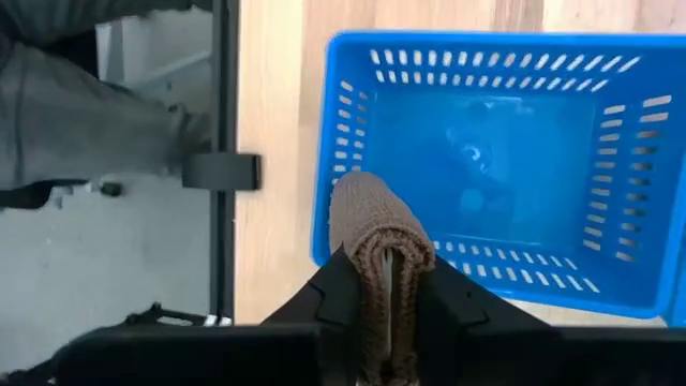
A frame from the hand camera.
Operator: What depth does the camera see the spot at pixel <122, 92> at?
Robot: 0.574 m
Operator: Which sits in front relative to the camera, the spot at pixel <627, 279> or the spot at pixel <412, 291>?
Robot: the spot at pixel <412, 291>
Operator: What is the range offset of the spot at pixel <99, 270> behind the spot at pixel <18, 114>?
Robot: 0.835 m
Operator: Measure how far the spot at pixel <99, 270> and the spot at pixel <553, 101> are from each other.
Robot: 1.570 m
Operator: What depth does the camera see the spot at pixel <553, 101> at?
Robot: 0.189 m
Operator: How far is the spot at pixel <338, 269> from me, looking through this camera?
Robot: 0.082 m
